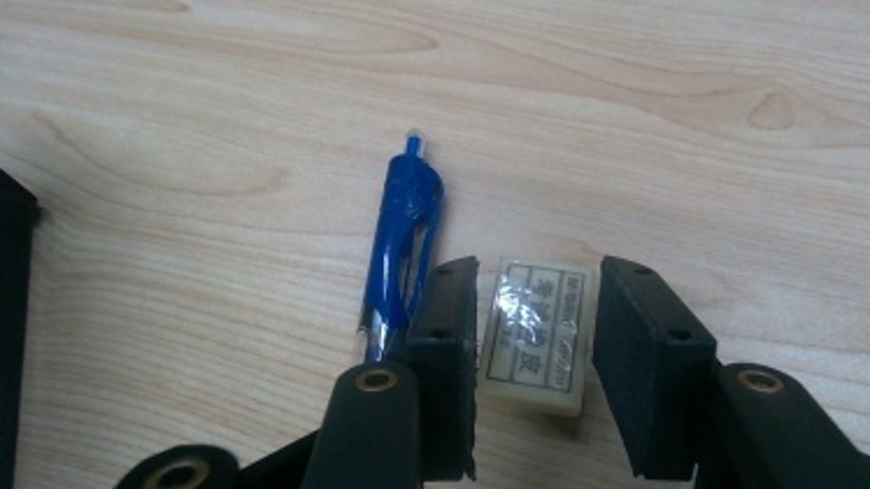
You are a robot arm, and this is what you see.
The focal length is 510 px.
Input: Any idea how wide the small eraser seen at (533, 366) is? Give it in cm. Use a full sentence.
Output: In reality, the small eraser seen at (533, 366) is 2.2 cm wide.
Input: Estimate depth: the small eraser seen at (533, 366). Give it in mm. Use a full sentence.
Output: The small eraser seen at (533, 366) is at a depth of 106 mm.
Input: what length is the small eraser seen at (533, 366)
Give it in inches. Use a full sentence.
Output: The estimated length of the small eraser seen at (533, 366) is 1.3 in.
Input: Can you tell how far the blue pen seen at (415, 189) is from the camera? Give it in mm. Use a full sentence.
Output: The blue pen seen at (415, 189) lies at roughly 131 mm from the camera.
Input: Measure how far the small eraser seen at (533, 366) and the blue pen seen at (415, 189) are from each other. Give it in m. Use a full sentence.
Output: The distance of the small eraser seen at (533, 366) from the blue pen seen at (415, 189) is about 0.056 m.
